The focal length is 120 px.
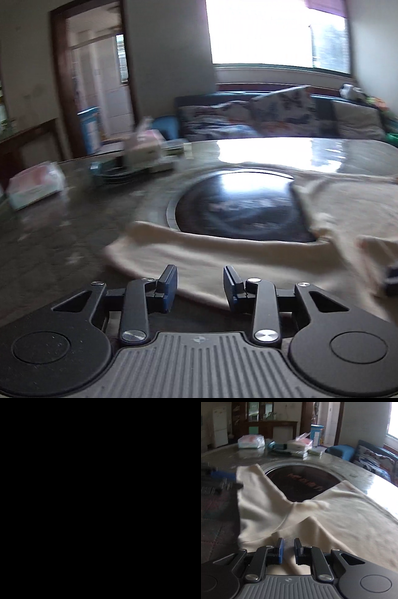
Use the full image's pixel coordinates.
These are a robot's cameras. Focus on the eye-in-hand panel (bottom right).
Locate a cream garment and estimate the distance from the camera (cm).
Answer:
(338,515), 23.8 cm

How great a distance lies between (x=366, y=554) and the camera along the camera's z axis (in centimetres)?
17.0

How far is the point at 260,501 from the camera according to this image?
0.243 meters

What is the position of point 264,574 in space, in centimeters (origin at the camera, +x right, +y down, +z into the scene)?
(-1.9, 4.1, 5.8)

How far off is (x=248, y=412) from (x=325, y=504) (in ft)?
15.187

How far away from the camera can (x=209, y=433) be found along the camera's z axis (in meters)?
2.962

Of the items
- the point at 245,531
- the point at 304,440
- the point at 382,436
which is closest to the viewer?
the point at 245,531

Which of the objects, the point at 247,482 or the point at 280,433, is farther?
the point at 280,433

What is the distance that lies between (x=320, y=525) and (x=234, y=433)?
4.853m

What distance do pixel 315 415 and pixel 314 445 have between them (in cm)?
116.4

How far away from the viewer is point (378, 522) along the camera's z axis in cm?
23.6

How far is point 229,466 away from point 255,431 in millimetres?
3318

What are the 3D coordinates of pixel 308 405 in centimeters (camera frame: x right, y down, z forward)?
(23.2, -190.7, 194.8)

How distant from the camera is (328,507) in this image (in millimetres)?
255

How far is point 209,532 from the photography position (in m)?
0.167

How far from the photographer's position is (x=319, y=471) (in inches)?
16.02

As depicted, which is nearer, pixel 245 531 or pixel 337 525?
pixel 245 531

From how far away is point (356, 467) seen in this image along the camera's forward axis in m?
0.510
